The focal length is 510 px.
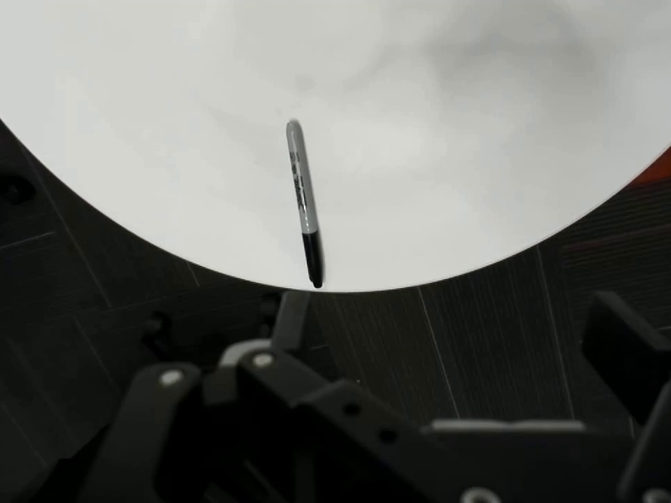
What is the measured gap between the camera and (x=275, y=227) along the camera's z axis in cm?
41.9

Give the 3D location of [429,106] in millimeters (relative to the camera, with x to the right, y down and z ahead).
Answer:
(66, -102, 358)

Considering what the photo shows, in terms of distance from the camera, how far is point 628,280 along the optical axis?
3.774ft

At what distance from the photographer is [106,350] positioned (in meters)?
1.52

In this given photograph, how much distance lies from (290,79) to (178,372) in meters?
0.30

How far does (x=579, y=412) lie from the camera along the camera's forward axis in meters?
1.32

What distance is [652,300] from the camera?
1.16 m

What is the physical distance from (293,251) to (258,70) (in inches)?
5.63

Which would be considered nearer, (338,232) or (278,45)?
(278,45)

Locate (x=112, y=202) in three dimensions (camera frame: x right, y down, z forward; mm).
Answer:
(-188, -41, 437)

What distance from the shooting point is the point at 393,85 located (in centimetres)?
35.6

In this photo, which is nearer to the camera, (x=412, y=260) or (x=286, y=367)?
(x=286, y=367)

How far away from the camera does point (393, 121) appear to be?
366 millimetres

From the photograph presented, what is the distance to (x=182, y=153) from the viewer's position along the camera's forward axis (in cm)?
40.8

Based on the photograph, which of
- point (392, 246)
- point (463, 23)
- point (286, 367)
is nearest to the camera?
point (286, 367)

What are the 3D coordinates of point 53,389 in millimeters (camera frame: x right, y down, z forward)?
(-884, 434, 1633)

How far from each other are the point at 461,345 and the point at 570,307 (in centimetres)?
27.6

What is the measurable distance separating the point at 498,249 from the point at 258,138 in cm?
20.2

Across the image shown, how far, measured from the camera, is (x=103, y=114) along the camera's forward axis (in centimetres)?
40.8

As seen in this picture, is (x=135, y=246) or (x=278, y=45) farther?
(x=135, y=246)

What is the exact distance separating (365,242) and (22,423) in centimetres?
179.3

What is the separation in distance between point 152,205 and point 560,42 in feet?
1.08

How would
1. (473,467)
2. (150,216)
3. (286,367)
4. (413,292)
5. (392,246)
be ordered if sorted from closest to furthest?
(473,467)
(286,367)
(392,246)
(150,216)
(413,292)
